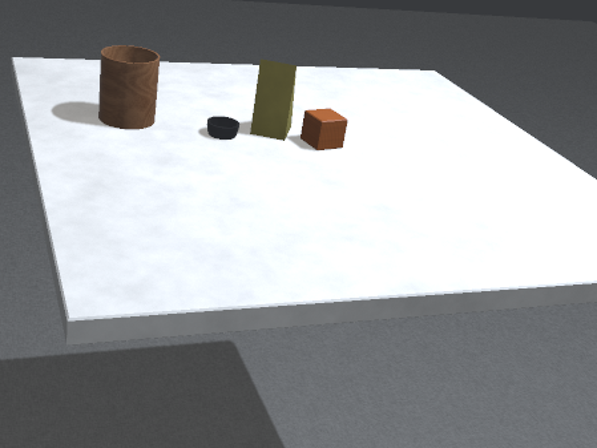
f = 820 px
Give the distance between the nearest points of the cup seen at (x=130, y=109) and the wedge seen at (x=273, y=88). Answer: 13.5 cm
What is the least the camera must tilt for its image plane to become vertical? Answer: 27°
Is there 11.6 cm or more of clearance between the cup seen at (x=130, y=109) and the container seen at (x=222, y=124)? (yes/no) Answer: no
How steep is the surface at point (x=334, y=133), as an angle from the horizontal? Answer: 90°
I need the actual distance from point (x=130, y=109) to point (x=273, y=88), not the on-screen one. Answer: 19.6 cm
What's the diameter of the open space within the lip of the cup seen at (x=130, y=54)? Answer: 7.4 cm
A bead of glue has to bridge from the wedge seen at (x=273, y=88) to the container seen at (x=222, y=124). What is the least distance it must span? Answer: 1.9 cm
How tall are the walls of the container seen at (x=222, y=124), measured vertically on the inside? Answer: 1.4 cm
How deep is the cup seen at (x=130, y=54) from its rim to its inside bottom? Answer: 8.8 cm
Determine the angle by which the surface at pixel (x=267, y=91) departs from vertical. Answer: 0°
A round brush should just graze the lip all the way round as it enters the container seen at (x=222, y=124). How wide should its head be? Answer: 4.0 cm
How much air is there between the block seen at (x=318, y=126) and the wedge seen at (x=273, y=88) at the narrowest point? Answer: 2.0 cm
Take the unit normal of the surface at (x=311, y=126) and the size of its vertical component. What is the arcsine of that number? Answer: 0°
